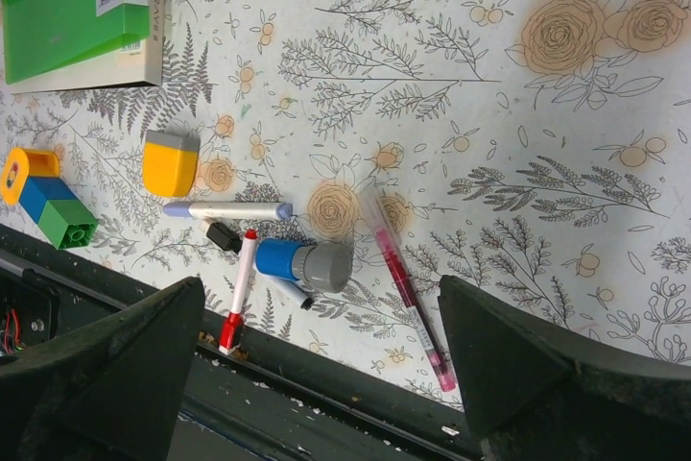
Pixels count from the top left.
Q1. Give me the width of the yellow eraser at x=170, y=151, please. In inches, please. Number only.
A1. 1.8

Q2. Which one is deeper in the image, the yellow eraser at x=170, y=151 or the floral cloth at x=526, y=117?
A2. yellow eraser

